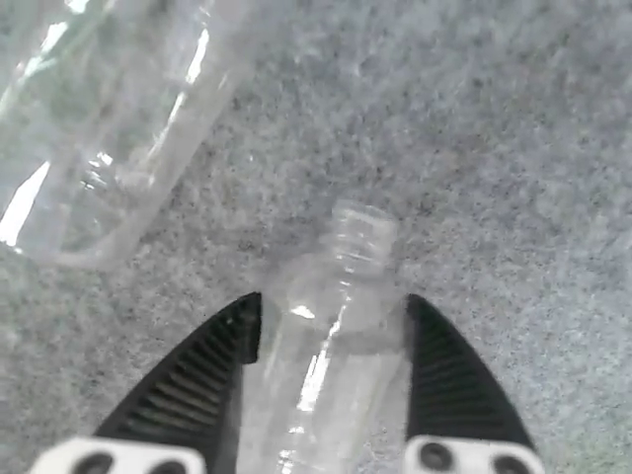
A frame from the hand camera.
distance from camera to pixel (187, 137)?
12.6 centimetres

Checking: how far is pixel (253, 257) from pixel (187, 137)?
4.1 centimetres

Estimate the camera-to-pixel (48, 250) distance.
13.4 centimetres

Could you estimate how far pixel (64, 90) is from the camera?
12.0 centimetres

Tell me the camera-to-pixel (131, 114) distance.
12.3 centimetres

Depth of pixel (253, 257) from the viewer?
14.1 centimetres

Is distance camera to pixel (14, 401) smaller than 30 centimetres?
yes

